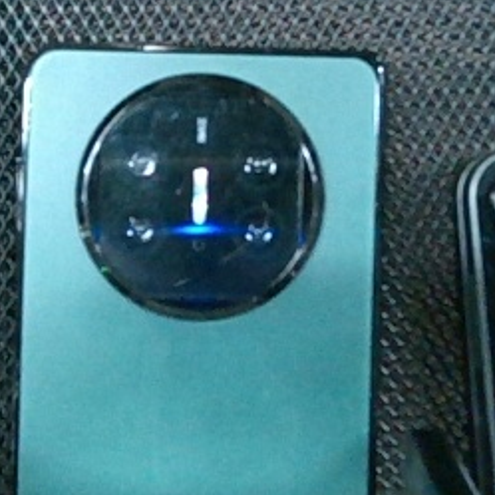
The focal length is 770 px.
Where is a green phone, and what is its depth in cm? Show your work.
Location: (197, 334)
Endpoints: (20, 344), (374, 349)
Size in the image = √((374 − 20)² + (349 − 344)²) = 354 px
Physical size ≈ 6.8 cm
Distance = focal length × physical size ÷ size in the image = 770 × 6.8 ÷ 354 = 14.8 cm
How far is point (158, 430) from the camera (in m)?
0.15
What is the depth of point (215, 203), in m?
0.15
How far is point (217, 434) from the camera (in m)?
0.15
